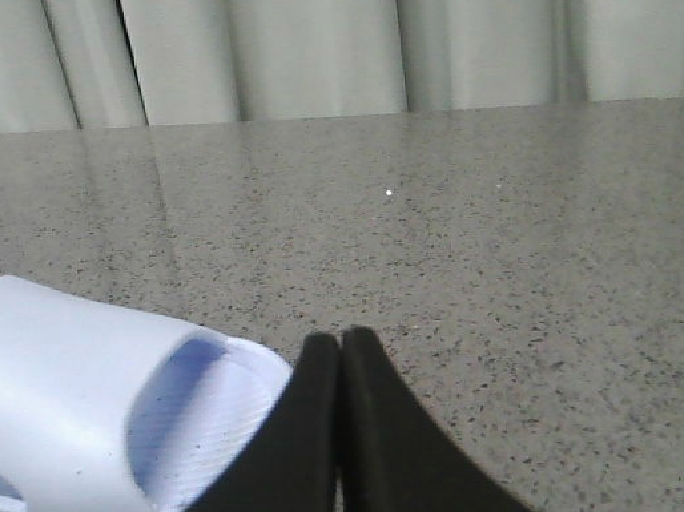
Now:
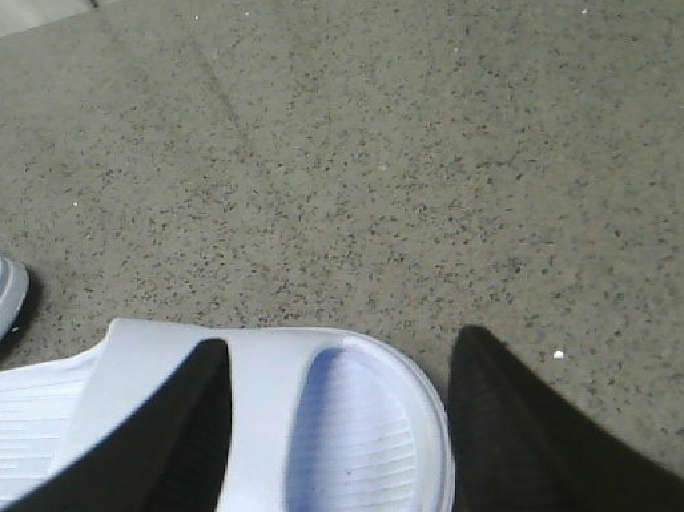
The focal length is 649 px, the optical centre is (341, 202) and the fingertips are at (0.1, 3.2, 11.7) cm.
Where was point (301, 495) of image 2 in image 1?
[143, 461]
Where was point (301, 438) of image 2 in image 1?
[158, 420]
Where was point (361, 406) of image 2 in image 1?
[228, 397]
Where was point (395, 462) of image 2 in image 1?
[248, 435]
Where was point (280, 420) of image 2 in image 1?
[133, 383]
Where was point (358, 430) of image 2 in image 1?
[219, 415]
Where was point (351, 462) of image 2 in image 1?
[204, 439]
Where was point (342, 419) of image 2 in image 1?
[206, 408]
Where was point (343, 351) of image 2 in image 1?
[225, 353]
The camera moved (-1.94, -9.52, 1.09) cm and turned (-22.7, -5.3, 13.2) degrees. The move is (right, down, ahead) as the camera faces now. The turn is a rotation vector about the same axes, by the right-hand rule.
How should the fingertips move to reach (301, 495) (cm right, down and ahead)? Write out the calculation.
Same point in image 1: (143, 461)
Lens distortion: small
Corrected for the turn = (143, 461) rotated by (22.7, 5.3, -13.2) degrees = (250, 218)
Shift in y = 218 - 495 = -277 px
Pixels from centre = 218 - 202 = 16 px
Depth = (focal length · move down - pixels from centre · move ahead) / shift = (649 · (-9.52) - 16 · 1.09) / (-277) = (-6178.48 - 17.44) / (-277) = -6195.92 / (-277) = 22.4 cm
Right of the camera = (x - centre x) · depth / focal length = (301 - 341) · 22.4 / 649 = -1.4 cm
Down from the camera = (y - centre y) · depth / focal length = (495 - 202) · 22.4 / 649 = 10.1 cm
From the fingertips = (right, down, depth) - fingertips = (-1.4, 10.1, 22.4) - (0.1, 3.2, 11.7) = (-1.5, 6.9, 10.7) cm
If I closed now, would that point be between the fingertips? no
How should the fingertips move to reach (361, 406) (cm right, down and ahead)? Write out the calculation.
Same point in image 1: (228, 397)
Lens distortion: small
Corrected for the turn = (228, 397) rotated by (22.7, 5.3, -13.2) degrees = (309, 148)
Shift in y = 148 - 406 = -258 px
Pixels from centre = 148 - 202 = -54 px
Depth = (focal length · move down - pixels from centre · move ahead) / shift = (649 · (-9.52) - (-54) · 1.09) / (-258) = (-6178.48 - (-58.86)) / (-258) = -6119.62 / (-258) = 23.7 cm
Right of the camera = (x - centre x) · depth / focal length = (361 - 341) · 23.7 / 649 = 0.7 cm
Down from the camera = (y - centre y) · depth / focal length = (406 - 202) · 23.7 / 649 = 7.4 cm
From the fingertips = (right, down, depth) - fingertips = (0.7, 7.4, 23.7) - (0.1, 3.2, 11.7) = (0.6, 4.2, 12.0) cm
If I closed now, would that point be between the fingertips? no
